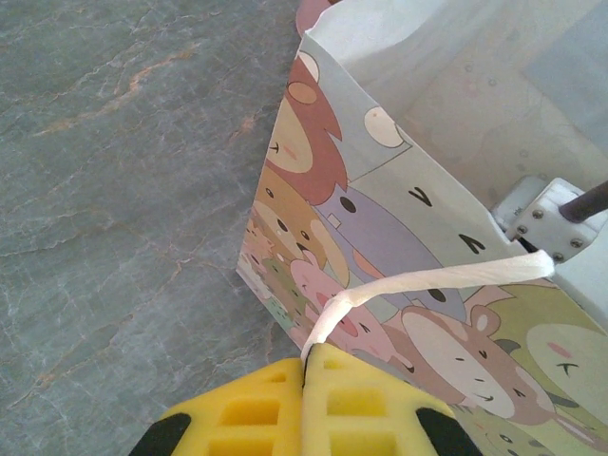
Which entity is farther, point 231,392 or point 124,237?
point 124,237

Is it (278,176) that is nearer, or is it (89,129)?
(278,176)

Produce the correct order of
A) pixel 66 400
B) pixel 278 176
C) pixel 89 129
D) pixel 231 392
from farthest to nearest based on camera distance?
pixel 89 129 > pixel 66 400 > pixel 278 176 > pixel 231 392

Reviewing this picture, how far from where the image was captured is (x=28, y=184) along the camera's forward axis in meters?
0.306

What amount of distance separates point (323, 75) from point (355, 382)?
8.4 centimetres

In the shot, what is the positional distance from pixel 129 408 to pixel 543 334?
279 millimetres

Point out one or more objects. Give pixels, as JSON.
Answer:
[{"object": "bag handle", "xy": [427, 277]}]

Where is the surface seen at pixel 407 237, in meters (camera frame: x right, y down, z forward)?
(0.036, 0.003, 0.124)

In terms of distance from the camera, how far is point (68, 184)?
0.314 m

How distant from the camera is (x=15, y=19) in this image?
0.347m

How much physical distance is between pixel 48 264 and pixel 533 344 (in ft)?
1.060

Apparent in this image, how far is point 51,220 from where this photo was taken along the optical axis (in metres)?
0.302

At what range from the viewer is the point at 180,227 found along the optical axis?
326 mm

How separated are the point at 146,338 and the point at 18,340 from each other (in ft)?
0.291

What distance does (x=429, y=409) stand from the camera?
6.1cm

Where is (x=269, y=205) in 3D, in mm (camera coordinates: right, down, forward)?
(-15, -12, 188)

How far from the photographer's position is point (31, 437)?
25.7 cm

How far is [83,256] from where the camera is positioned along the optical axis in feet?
0.983
